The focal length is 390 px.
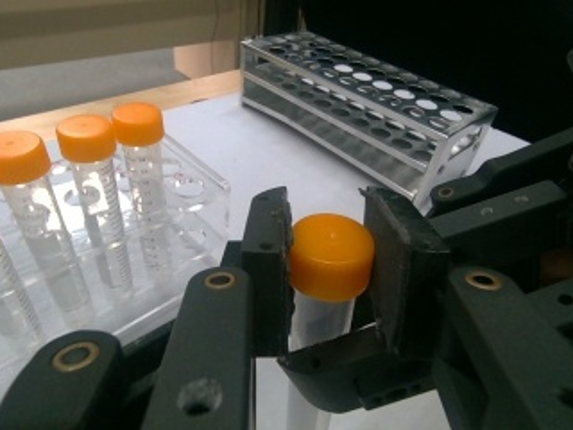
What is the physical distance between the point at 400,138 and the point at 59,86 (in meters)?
2.121

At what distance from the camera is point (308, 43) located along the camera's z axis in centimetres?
43.6

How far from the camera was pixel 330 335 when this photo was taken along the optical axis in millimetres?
109

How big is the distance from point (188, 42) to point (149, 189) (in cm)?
165.0

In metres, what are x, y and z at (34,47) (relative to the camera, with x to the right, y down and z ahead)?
(-0.840, -0.560, 1.288)

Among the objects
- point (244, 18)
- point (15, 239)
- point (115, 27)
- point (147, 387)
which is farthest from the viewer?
point (244, 18)

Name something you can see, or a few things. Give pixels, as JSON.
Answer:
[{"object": "metal rack", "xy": [364, 108]}]

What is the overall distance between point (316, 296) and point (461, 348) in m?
0.036

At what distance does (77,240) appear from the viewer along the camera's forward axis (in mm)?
176

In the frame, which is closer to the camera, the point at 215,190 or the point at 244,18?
the point at 215,190

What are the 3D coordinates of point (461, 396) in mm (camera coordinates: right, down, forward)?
(30, 31, 66)

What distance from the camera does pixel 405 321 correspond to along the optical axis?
78 mm

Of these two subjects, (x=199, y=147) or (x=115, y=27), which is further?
(x=115, y=27)

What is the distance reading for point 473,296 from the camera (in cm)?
6.6

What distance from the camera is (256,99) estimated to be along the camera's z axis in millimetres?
437

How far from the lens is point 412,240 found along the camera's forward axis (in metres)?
0.078

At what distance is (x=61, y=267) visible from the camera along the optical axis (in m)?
0.167

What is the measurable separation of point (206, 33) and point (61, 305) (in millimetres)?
1694
